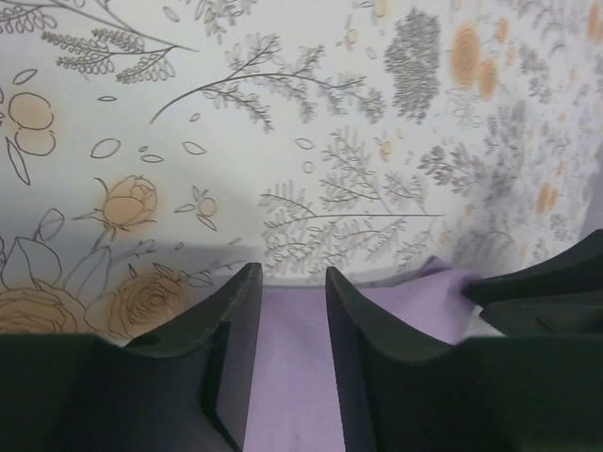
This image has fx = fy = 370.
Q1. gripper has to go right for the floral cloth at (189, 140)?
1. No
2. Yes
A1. 1. No

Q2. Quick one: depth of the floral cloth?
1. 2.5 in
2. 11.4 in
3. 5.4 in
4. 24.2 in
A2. 3. 5.4 in

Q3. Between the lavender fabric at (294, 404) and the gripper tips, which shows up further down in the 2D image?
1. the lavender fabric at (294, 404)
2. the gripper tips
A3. 1. the lavender fabric at (294, 404)

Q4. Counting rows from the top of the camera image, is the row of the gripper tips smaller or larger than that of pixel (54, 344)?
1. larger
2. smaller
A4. 2. smaller

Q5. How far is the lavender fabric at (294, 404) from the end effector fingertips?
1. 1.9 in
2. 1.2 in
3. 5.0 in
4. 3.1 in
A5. 4. 3.1 in

